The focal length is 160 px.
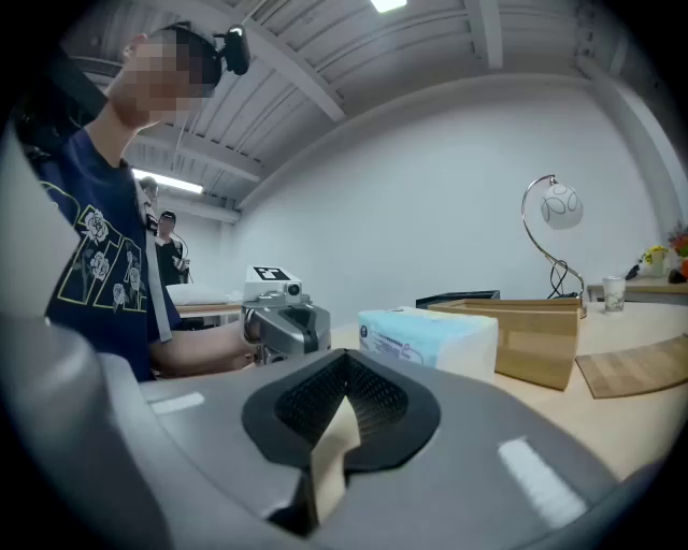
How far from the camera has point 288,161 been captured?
2024 mm

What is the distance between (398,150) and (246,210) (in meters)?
3.032

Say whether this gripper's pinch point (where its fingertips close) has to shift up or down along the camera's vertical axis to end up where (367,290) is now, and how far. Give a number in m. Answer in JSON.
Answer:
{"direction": "down", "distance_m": 0.110}

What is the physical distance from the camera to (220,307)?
1250 millimetres

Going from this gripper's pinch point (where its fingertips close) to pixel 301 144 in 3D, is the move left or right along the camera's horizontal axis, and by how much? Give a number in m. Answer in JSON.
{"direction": "left", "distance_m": 0.598}

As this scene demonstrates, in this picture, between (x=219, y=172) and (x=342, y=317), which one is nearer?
(x=342, y=317)

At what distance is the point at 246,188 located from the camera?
2944 mm

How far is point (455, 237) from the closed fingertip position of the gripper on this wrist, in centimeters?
120.8

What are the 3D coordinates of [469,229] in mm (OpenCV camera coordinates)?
(850, -290, 937)

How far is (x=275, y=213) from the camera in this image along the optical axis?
2.239 m

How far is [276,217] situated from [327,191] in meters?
0.975

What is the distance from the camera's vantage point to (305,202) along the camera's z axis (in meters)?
1.864

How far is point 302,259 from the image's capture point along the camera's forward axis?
6.039 feet

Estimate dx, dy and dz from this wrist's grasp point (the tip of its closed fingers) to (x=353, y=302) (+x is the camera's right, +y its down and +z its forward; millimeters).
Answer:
(78, 225, 1333)

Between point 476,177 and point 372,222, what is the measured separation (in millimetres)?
898

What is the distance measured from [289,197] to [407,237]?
5.628ft

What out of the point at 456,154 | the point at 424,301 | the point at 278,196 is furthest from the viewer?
the point at 278,196

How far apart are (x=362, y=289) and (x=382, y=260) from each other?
0.989 ft

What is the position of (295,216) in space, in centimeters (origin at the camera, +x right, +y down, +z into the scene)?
(-64.0, -70.4, 196.5)

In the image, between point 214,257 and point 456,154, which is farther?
point 214,257

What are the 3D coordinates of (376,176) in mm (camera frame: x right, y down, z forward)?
(287, -866, 1344)

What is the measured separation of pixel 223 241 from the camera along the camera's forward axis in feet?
10.945

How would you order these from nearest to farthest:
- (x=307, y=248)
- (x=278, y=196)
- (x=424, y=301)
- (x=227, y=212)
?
(x=424, y=301), (x=307, y=248), (x=278, y=196), (x=227, y=212)

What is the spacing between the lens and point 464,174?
935mm

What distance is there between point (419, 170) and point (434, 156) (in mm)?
179

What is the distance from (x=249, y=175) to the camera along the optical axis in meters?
2.358
